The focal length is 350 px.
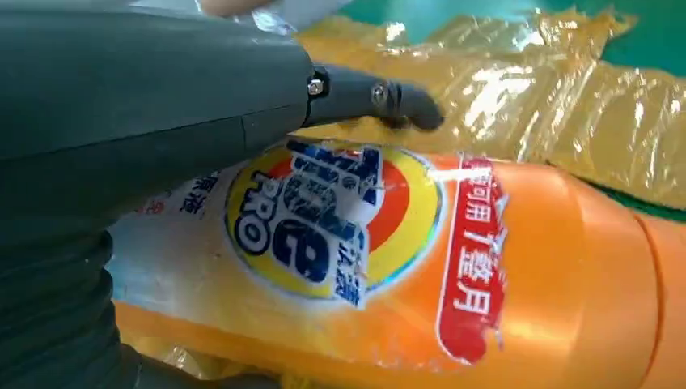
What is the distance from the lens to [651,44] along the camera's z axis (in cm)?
30.3

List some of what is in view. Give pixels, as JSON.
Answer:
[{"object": "crinkled sheet", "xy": [527, 106]}]
